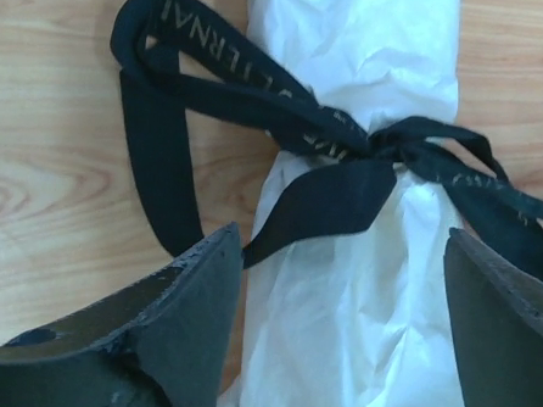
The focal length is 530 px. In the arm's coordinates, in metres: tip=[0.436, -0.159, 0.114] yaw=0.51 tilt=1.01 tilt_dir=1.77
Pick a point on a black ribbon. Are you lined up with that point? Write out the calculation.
Black ribbon: pixel (329, 202)
Where the gripper would land if lowered vertically: (293, 230)
Offset right in the picture: about 0.012 m
Offset up in the picture: about 0.009 m
Picture right, in the arm's axes = (cos(yaw), sin(yaw)) = (cos(0.51), sin(0.51)) = (0.873, 0.488)
Picture up, in the arm's axes = (-sin(yaw), cos(yaw)) = (-0.488, 0.873)
Move = offset right * picture right + offset up * picture up = 0.012 * (0.873, 0.488) + 0.009 * (-0.488, 0.873) = (0.006, 0.014) m
Target = tip + move = (0.436, -0.159) + (0.006, 0.014) = (0.442, -0.145) m
Length of the move = sqrt(0.006^2 + 0.014^2) = 0.015 m
Lined up (within 0.02 m)? 0.015 < 0.02, so yes
